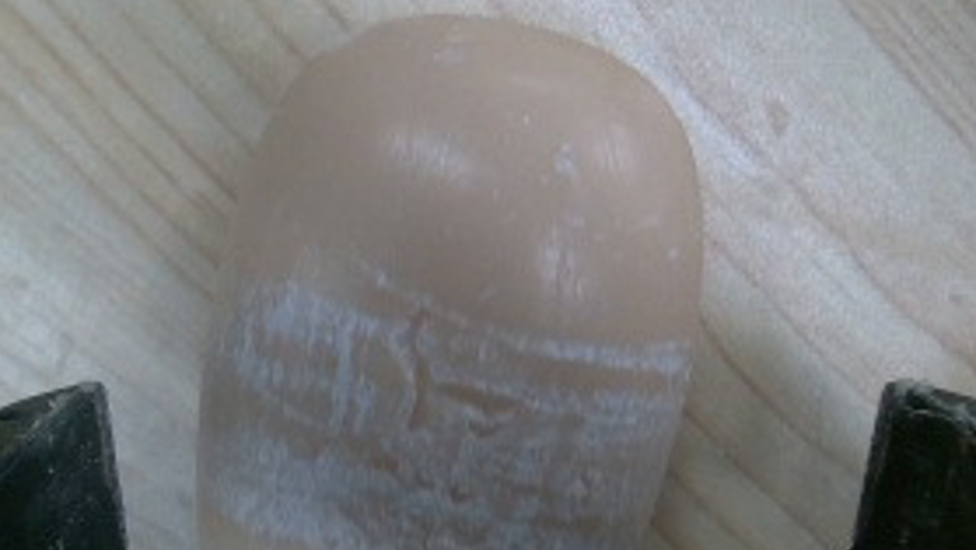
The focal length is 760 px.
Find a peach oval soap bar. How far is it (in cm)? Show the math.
Position in the image: (460, 366)
Edge pixels: (212, 335), (676, 422)
Apparent size = √((676 − 212)² + (422 − 335)²) = 472 px
Real size ≈ 4.9 cm
Distance from the camera = focal length × real size ÷ apparent size = 760 × 4.9 ÷ 472 = 7.9 cm
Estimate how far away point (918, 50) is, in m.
0.095
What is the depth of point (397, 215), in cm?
7.0
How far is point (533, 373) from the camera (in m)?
0.073
